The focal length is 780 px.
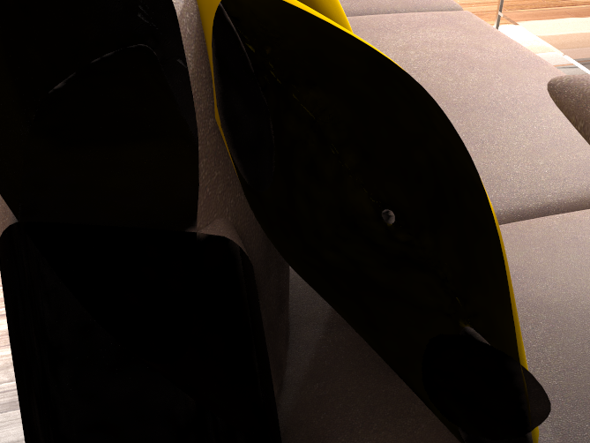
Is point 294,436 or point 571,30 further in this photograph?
point 571,30

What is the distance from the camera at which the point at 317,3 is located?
5.84 feet

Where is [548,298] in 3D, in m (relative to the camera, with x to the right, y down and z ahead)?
(0.35, 0.11, 1.08)

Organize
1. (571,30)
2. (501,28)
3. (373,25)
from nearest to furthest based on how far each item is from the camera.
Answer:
(373,25)
(571,30)
(501,28)

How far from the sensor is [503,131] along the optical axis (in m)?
1.52

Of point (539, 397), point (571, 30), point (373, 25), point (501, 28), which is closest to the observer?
point (539, 397)

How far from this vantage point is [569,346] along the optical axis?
3.26 ft

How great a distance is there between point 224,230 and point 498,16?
249 cm

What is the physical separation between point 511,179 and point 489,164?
0.18 feet

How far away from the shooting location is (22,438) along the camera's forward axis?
158 centimetres

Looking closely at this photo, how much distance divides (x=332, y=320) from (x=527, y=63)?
106 centimetres

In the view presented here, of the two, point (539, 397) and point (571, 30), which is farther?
point (571, 30)

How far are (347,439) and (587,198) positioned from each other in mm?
721

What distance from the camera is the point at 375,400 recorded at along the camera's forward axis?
3.08 feet

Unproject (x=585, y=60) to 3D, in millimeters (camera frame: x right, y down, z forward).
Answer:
(1004, -557, 2665)

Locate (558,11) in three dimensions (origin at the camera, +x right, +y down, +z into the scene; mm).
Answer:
(1057, -840, 3091)

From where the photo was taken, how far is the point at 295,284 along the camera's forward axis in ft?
3.75

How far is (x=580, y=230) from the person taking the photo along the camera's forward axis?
4.11 feet

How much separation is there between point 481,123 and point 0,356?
1162 mm

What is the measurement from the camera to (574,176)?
4.63 feet

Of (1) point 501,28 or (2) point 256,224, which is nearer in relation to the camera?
(2) point 256,224

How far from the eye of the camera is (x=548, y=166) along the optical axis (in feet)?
4.69

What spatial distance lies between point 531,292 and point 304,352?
0.34 meters
